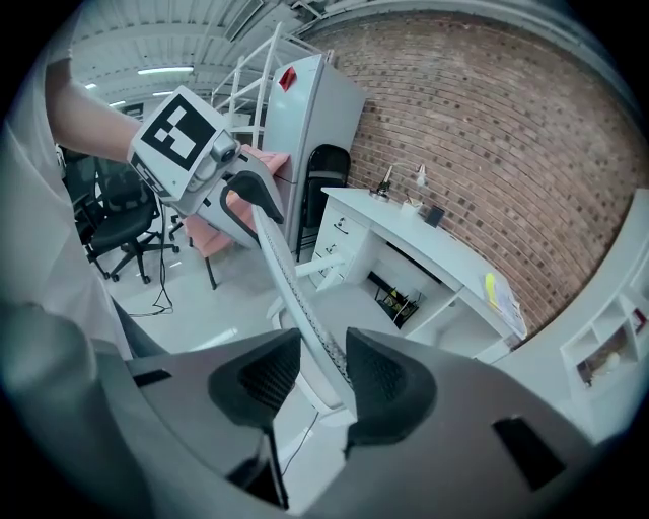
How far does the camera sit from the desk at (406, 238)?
612 mm.
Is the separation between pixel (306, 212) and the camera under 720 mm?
No.
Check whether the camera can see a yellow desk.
No.
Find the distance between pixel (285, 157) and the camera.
894 mm.
